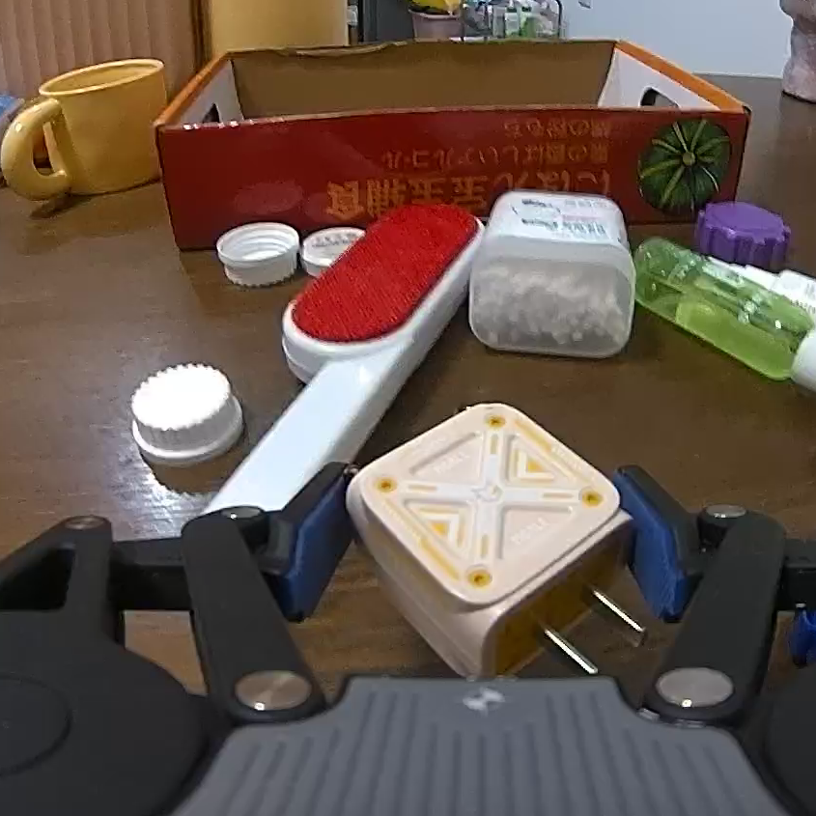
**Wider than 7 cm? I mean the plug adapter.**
nope

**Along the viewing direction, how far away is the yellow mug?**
roughly 41.8 cm

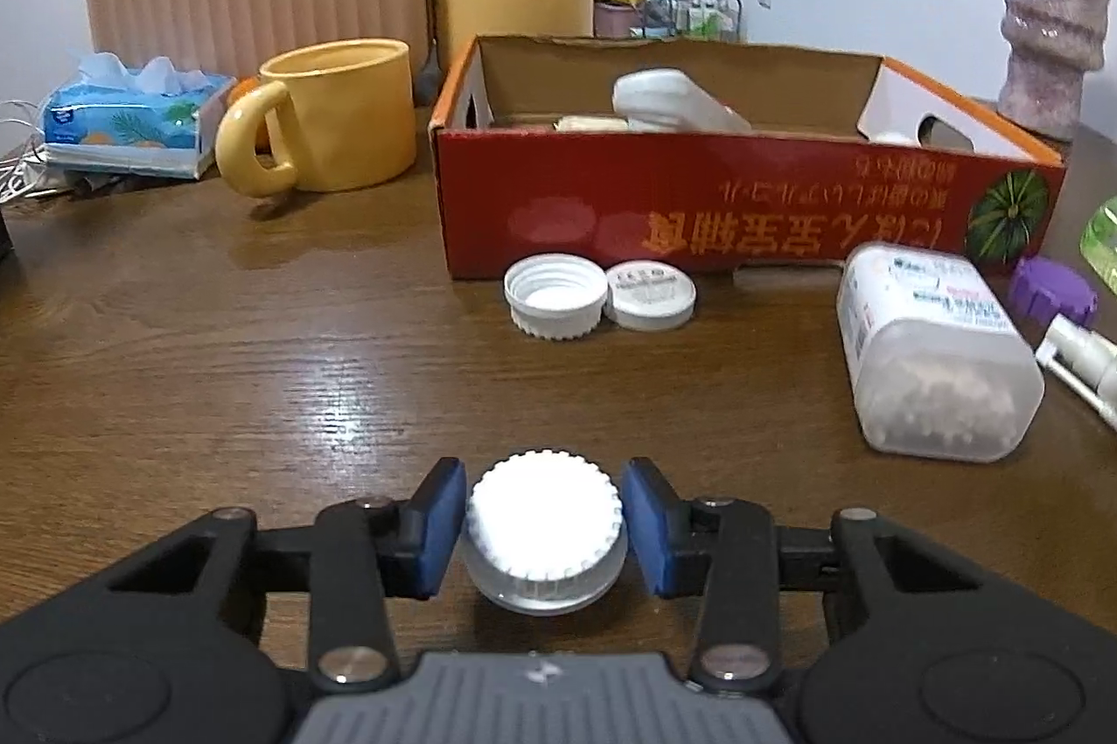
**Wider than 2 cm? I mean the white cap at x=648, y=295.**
yep

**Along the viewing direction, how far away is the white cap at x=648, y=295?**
roughly 26.4 cm

